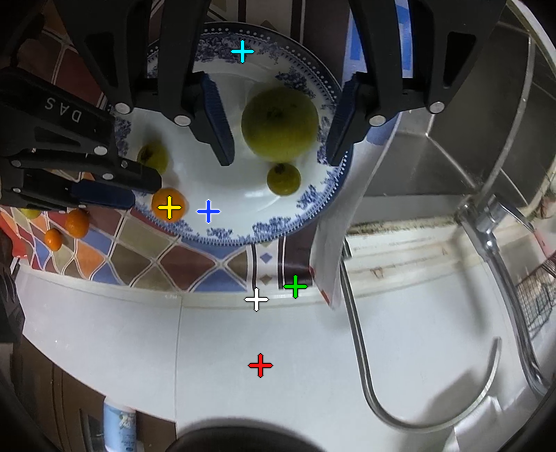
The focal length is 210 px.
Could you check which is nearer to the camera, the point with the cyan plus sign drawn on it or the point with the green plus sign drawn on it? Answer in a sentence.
The point with the cyan plus sign drawn on it sits closer.
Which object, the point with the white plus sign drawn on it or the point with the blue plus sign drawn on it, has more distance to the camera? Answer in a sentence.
My answer is the point with the white plus sign drawn on it.
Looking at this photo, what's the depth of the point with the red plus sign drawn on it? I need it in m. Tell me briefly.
About 0.229 m.
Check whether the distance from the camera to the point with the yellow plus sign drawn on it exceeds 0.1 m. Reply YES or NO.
YES
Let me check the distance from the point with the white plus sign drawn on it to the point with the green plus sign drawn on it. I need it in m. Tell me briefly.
0.061 m or so.
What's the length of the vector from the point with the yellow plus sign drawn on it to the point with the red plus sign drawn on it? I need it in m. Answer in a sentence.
I get 0.223 m.
